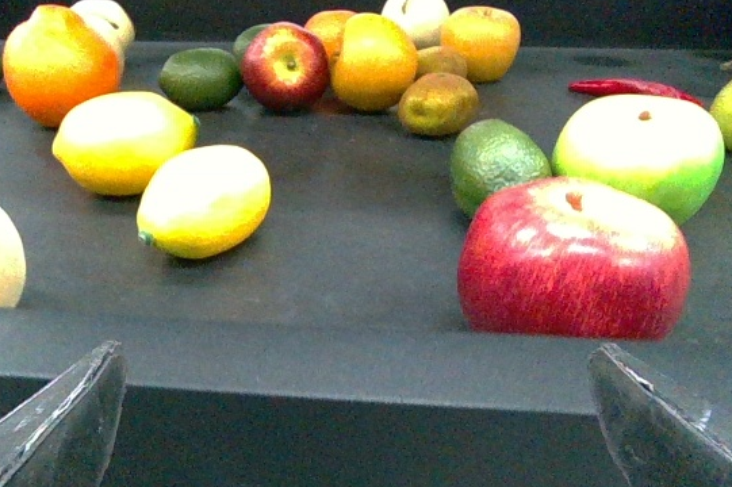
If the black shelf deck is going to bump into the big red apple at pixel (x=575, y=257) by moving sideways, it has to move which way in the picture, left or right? right
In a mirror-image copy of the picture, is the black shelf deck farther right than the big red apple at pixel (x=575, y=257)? yes
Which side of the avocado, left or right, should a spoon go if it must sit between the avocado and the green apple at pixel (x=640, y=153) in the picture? right
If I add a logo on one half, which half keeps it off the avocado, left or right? left
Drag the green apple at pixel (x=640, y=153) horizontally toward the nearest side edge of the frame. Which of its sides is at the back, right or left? left
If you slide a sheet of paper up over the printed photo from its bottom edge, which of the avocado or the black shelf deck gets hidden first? the black shelf deck
